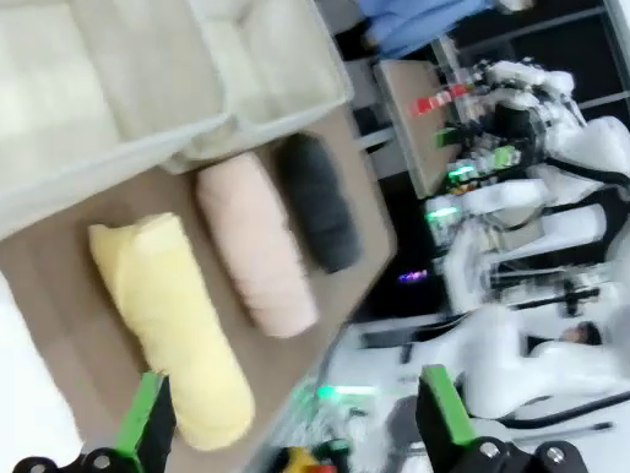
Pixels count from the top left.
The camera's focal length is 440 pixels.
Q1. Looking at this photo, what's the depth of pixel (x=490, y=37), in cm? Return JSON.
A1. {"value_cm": 361.0}

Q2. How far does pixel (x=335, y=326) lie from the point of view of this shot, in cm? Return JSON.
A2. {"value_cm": 69.9}

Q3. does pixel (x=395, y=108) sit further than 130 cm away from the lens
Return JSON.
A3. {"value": true}

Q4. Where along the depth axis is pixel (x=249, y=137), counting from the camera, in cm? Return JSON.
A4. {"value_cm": 45.3}

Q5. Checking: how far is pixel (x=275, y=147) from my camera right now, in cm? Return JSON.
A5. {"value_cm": 65.8}

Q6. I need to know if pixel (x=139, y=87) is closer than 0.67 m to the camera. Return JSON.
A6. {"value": true}

